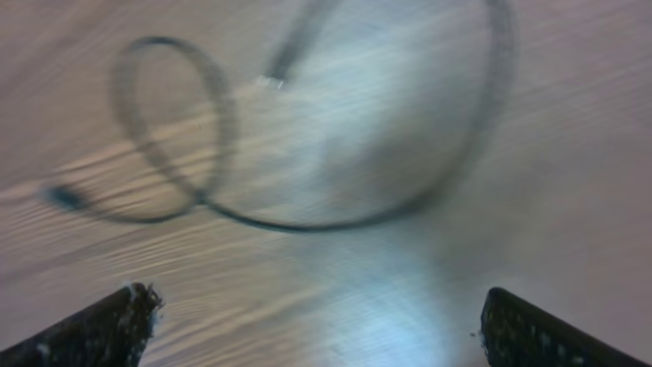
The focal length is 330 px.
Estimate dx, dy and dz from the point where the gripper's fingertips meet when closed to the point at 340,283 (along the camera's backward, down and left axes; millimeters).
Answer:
(-165, 45, -14)

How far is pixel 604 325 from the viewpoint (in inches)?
9.04

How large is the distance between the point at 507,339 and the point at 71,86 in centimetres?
33.4

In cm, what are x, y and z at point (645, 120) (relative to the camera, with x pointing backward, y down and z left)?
(-20.1, -3.8, -19.8)

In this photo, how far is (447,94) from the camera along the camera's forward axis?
0.717 ft

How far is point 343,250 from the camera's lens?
0.254 m

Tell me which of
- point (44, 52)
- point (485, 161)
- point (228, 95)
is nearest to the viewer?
point (485, 161)

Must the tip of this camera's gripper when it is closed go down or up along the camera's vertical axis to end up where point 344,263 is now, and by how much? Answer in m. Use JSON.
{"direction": "down", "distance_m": 0.028}

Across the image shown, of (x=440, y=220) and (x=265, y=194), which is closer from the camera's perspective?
(x=440, y=220)

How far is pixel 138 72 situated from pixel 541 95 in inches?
11.35

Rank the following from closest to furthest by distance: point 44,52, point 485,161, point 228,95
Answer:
point 485,161, point 228,95, point 44,52

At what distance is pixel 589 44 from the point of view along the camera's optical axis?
0.652ft

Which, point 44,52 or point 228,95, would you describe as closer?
point 228,95

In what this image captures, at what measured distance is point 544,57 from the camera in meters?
0.204

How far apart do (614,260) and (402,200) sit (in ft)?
0.477

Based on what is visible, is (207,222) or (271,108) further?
(207,222)

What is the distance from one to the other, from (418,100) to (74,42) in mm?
270

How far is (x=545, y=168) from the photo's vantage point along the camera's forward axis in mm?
217

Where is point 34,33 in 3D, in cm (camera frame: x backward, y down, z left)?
(-26.4, -12.0, 23.3)

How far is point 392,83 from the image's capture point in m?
0.224

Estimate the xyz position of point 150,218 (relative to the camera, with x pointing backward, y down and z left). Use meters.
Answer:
(-0.279, 0.031, 0.146)

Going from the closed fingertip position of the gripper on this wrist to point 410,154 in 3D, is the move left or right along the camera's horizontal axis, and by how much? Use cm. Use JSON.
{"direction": "right", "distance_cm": 6.1}

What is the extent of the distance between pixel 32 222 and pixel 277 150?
0.250 metres

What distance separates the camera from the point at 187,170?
26.4 cm

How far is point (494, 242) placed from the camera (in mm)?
232

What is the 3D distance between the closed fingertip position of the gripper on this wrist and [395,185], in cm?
15.5

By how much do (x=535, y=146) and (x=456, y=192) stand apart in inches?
2.25
